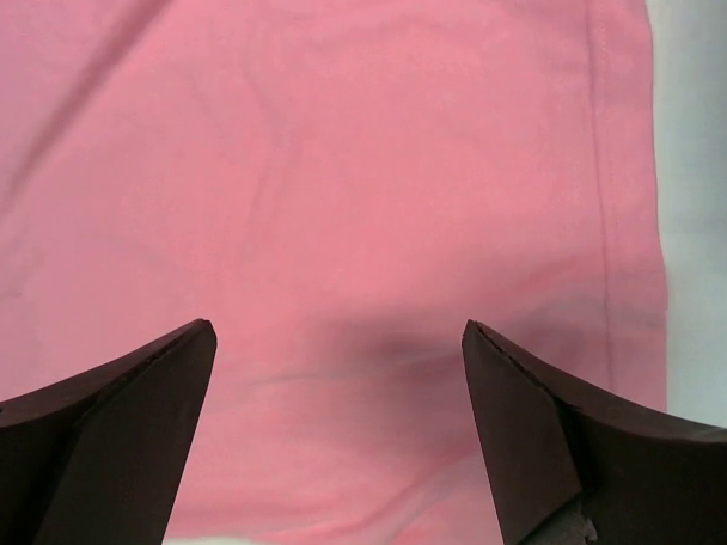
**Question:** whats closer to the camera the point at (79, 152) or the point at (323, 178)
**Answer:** The point at (323, 178)

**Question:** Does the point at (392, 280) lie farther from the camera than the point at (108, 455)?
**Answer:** Yes

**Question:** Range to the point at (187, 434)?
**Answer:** 12.5 cm

